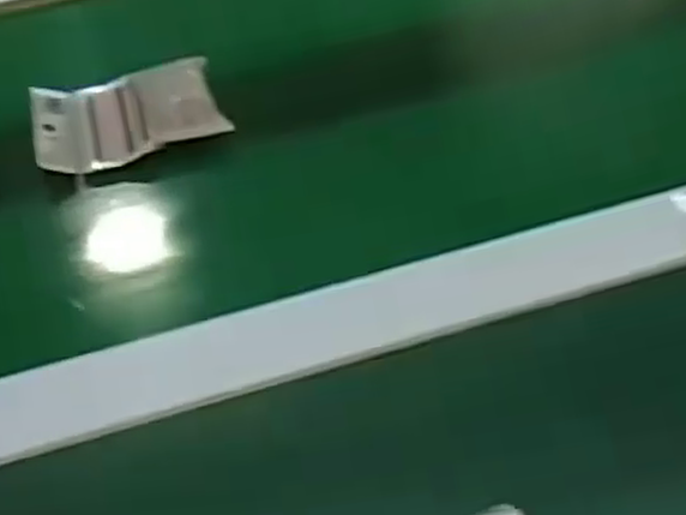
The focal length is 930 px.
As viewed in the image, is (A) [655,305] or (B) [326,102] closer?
(A) [655,305]

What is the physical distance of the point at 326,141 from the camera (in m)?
0.756

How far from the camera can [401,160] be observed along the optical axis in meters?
0.754

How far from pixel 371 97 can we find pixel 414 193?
0.086 m

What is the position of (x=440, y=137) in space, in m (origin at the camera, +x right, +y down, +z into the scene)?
(0.076, -0.095, 0.753)

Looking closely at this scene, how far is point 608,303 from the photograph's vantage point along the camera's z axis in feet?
2.284

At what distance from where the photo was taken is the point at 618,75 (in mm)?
719

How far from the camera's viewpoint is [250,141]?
744 mm

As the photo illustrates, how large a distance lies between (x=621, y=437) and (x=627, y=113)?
23.6 centimetres

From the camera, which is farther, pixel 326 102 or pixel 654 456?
pixel 326 102

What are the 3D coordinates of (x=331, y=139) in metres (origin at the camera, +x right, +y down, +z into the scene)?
(-0.010, -0.095, 0.756)

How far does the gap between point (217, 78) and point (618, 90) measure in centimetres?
30.5

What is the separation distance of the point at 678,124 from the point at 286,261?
0.995 ft

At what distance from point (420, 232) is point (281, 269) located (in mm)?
115

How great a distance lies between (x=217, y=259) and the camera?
72.4 centimetres

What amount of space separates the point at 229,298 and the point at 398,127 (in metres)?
0.192

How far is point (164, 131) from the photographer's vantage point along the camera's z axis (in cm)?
61.3

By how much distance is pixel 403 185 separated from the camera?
2.475 ft

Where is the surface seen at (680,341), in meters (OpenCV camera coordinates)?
(0.233, 0.059, 0.678)

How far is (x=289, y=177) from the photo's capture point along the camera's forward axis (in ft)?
2.452

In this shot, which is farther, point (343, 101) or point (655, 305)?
point (343, 101)
